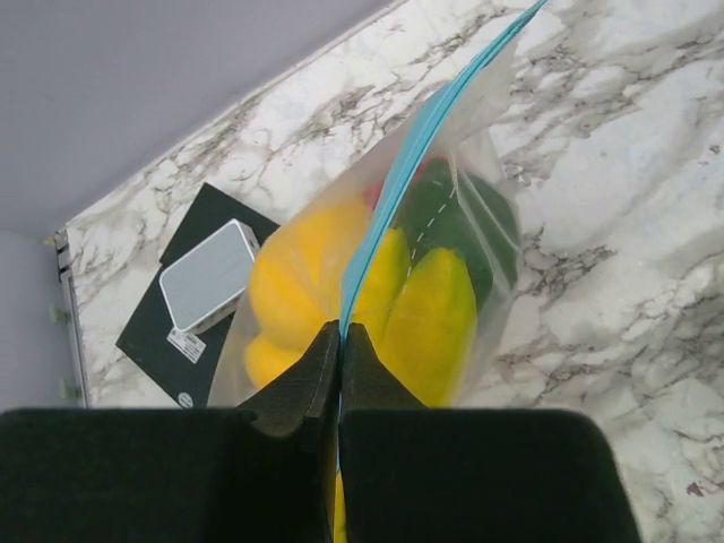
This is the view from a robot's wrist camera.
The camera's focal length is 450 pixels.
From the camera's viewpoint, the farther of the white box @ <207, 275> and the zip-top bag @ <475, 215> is the white box.
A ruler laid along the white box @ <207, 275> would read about 10.8 cm.
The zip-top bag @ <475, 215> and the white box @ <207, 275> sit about 31.1 cm from each other.
